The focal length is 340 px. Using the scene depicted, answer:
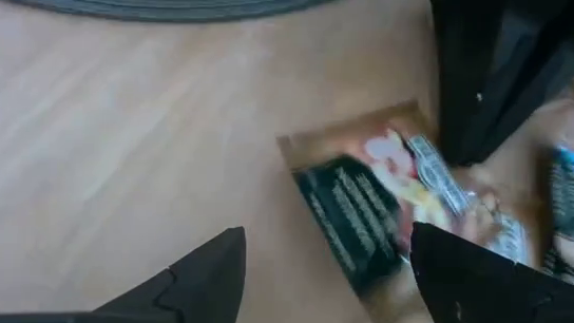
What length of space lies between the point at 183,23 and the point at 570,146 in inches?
7.20

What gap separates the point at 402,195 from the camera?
0.386 feet

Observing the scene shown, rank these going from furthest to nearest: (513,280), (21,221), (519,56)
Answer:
(519,56) > (21,221) > (513,280)

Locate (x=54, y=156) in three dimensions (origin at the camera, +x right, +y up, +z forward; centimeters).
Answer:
(-7.2, 0.1, 10.6)

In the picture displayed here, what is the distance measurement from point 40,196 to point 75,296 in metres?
0.031

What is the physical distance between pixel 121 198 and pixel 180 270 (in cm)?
4.5

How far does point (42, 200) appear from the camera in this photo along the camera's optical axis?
10.1 centimetres

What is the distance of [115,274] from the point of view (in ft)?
0.324

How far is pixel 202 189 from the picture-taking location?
4.44 inches

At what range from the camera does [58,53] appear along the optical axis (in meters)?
0.117

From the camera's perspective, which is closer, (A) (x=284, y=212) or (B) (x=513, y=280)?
(B) (x=513, y=280)

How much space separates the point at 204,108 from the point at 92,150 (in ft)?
0.125

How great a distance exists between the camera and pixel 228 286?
8.6 centimetres

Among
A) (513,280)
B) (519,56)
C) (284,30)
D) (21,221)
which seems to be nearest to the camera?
(513,280)

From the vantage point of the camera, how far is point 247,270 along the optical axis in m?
0.107

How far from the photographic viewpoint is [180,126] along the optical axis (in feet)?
0.389

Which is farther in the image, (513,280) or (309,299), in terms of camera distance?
(309,299)

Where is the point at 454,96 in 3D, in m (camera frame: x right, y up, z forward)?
(0.064, 0.025, 0.129)

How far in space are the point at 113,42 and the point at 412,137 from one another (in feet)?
0.379

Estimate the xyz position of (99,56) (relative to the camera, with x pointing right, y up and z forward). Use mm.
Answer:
(-65, 36, 120)

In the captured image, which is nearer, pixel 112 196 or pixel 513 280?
pixel 513 280

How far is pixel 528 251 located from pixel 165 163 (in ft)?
0.465

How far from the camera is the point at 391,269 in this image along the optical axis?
0.353 ft
